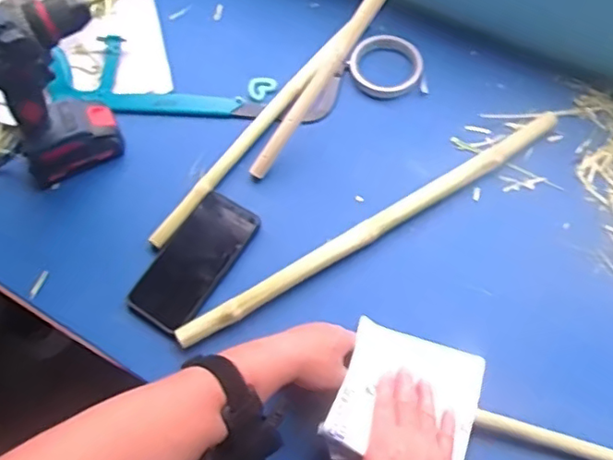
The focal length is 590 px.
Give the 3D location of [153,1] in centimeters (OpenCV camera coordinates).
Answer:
(-21.4, -32.0, 82.9)

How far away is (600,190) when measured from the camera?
694mm

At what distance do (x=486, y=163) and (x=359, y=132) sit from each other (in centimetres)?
16.0

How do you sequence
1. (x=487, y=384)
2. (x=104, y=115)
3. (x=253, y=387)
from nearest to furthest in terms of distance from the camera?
1. (x=253, y=387)
2. (x=487, y=384)
3. (x=104, y=115)

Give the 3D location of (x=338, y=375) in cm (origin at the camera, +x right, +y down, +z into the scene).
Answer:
(3.0, 13.7, 56.0)

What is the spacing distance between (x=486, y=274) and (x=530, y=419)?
0.157 meters

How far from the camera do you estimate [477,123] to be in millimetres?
739

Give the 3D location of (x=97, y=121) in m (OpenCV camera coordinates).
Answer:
(-0.254, -0.132, 0.720)

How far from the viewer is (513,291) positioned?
65.3 cm

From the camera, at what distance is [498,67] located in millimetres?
771

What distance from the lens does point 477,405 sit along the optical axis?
1.943 feet

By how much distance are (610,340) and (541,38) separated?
425 millimetres

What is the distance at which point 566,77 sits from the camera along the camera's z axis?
758mm

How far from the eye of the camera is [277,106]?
743 millimetres

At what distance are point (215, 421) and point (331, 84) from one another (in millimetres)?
468

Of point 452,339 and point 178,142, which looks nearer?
point 452,339

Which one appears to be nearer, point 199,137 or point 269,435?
point 269,435

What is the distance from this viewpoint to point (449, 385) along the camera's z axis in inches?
23.86

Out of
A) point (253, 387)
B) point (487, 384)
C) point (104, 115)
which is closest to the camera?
point (253, 387)

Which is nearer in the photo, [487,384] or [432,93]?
[487,384]

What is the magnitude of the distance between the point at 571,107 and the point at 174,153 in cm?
50.6

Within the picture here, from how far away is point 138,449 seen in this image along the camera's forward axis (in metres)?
0.412

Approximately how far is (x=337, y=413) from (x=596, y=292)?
1.047 feet
